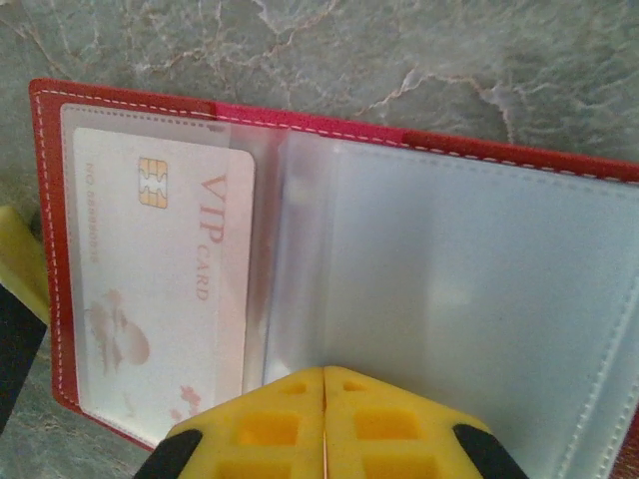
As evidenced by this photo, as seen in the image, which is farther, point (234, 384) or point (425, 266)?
point (234, 384)

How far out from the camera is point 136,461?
14.5cm

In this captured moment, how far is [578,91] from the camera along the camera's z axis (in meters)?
0.063

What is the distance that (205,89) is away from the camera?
0.094m

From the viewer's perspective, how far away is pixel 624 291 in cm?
6.4

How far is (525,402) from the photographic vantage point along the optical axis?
0.075m

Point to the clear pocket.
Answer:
(151, 131)

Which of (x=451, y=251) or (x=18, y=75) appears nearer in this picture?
(x=451, y=251)

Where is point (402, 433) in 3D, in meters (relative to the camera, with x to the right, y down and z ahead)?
(0.015, 0.036, 0.072)

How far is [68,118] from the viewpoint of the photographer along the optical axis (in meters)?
0.107

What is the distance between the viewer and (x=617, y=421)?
69 mm

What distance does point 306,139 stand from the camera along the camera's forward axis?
0.269ft

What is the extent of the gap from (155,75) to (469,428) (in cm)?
10.5

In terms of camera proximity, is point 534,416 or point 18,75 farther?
point 18,75

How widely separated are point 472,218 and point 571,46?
31mm

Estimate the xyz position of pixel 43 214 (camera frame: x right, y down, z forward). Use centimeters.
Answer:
(-8.5, -0.7, 11.8)

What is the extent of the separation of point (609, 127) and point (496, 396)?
0.053m

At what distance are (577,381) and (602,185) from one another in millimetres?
36
